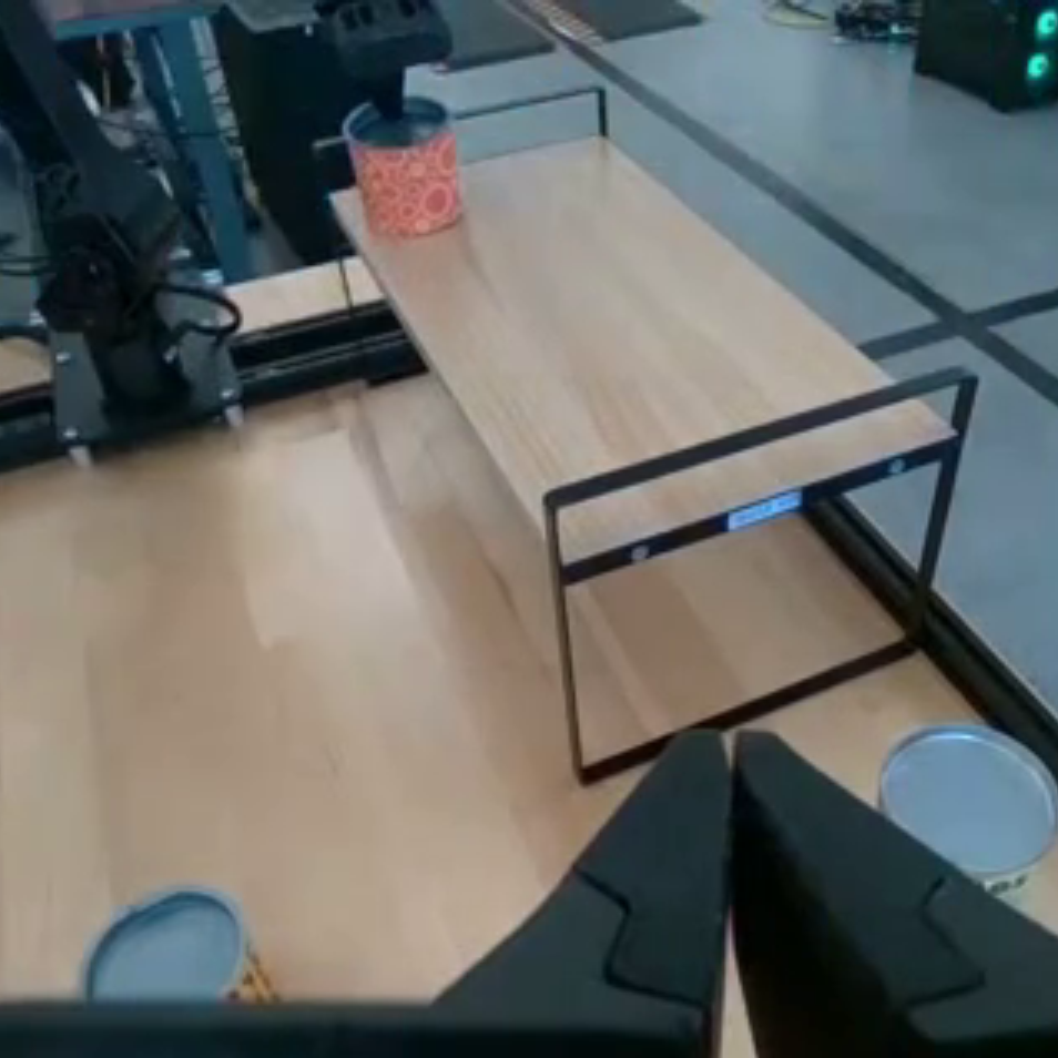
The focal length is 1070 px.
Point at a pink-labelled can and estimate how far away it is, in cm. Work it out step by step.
Pixel: (404, 154)
Opposite edges: (357, 175), (456, 159)
Apparent size = √((456 − 357)² + (175 − 159)²) = 100 px
True size ≈ 5.9 cm
Depth = focal length × true size ÷ apparent size = 1070 × 5.9 ÷ 100 = 63.1 cm
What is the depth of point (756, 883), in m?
0.09
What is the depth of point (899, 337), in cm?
243.7
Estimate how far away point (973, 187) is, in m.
2.99
